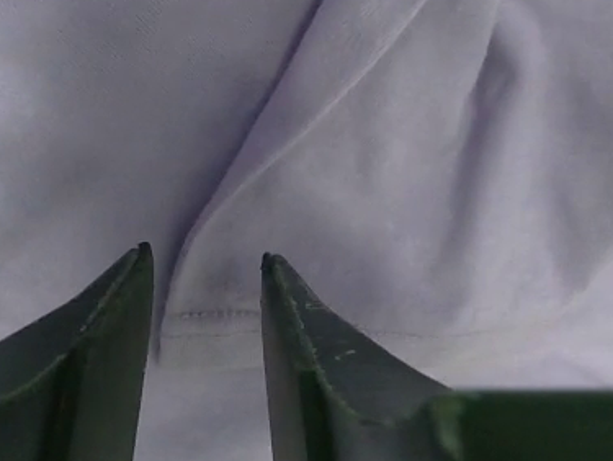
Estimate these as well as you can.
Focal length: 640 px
What's the z-distance of the spot at pixel (211, 97) from the camera? No need to be exact. Spell it out.
=> One hundred forty-two millimetres.
What's the camera depth reading for the spot at pixel (13, 327)? No need to be exact. Spell it out.
=> One hundred fifty-two millimetres.
how far away is the spot at pixel (375, 321) from the camera in this shot
No need to be exact. Spell it out.
=> One hundred seventy-nine millimetres.
What distance separates the spot at pixel (561, 165) from the camera? No need to be exact. Spell it out.
=> One hundred sixty-two millimetres.
Give me the depth of the spot at pixel (587, 0). No need to be exact. Spell it out.
=> One hundred forty-seven millimetres.
